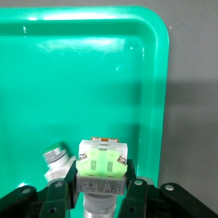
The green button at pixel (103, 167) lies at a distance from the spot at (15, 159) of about 8.1 in.
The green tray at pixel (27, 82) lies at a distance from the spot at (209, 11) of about 9.3 in.
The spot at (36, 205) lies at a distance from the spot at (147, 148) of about 5.7 in.
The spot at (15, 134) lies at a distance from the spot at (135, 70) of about 7.7 in.
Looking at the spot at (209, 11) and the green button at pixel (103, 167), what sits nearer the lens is the green button at pixel (103, 167).
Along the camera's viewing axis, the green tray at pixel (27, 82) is 9.3 in out.
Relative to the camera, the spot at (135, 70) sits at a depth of 8.5 in.
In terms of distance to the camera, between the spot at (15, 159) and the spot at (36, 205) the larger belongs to the spot at (15, 159).
